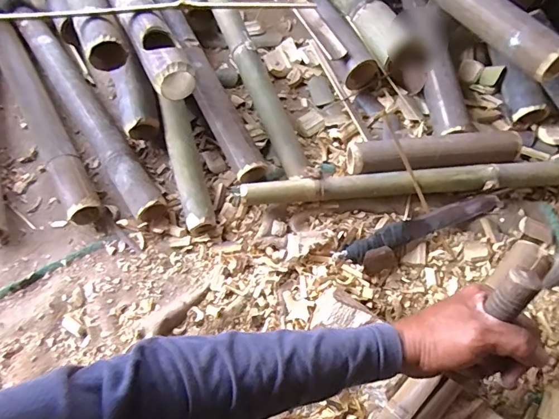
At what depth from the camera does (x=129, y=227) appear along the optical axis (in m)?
0.653

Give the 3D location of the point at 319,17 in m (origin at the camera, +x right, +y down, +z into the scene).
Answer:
(0.074, -0.351, 0.738)

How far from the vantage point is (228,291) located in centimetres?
61.6

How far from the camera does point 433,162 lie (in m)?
0.621

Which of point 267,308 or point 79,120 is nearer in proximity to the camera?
point 267,308

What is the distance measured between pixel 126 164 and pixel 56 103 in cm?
23.8

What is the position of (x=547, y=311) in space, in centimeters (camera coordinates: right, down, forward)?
(39.1, 14.9, 59.1)

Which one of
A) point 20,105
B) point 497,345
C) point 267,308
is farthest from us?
point 20,105

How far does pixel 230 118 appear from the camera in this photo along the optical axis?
0.681 meters

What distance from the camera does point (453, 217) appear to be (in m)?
0.635

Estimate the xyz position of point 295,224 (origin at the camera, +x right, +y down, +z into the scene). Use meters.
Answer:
(0.026, 0.024, 0.662)

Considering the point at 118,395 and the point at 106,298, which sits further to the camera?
the point at 106,298

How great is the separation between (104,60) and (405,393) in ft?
2.080

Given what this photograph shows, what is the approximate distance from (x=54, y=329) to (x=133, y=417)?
418 millimetres

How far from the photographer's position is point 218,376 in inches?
12.18

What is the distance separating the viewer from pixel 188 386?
11.65 inches

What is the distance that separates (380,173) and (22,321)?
586 mm

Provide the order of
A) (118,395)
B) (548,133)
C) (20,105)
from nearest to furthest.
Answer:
(118,395) → (548,133) → (20,105)

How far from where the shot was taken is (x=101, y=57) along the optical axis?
618 millimetres

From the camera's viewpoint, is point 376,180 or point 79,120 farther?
point 79,120

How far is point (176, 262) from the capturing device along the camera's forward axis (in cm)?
64.6

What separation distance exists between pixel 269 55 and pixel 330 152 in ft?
0.833

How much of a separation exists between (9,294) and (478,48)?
93.0 centimetres
